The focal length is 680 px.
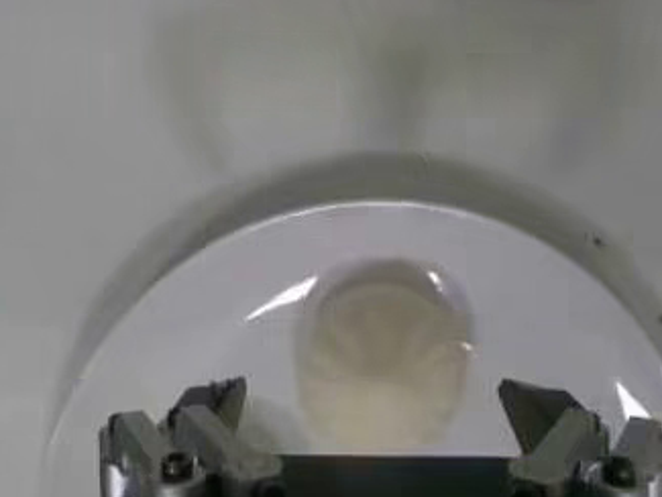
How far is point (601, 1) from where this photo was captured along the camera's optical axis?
338 mm

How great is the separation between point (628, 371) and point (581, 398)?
2.6cm

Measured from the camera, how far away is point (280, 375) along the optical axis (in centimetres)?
32.6

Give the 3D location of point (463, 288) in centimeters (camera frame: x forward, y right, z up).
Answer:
(32.6, 6.4, -1.9)

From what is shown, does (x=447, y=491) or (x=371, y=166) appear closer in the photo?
(x=447, y=491)

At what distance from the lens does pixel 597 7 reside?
13.32 inches

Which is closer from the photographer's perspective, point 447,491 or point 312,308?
point 447,491

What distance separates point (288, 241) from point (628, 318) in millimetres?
167

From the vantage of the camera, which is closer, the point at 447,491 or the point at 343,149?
the point at 447,491

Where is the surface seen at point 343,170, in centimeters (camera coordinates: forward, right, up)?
(33.4, 0.6, 3.9)

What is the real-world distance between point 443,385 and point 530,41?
0.18m

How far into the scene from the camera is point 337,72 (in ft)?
1.10

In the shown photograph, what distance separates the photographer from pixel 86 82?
332mm

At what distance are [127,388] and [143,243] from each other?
0.07 m

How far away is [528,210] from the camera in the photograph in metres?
0.34

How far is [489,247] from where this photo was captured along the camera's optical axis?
32.1cm

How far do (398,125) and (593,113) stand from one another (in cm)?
9.9

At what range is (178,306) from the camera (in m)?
0.31

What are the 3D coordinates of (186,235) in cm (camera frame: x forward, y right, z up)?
(33.2, -7.1, 0.6)

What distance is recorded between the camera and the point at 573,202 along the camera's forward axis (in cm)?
33.6

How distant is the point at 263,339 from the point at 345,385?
0.04 meters
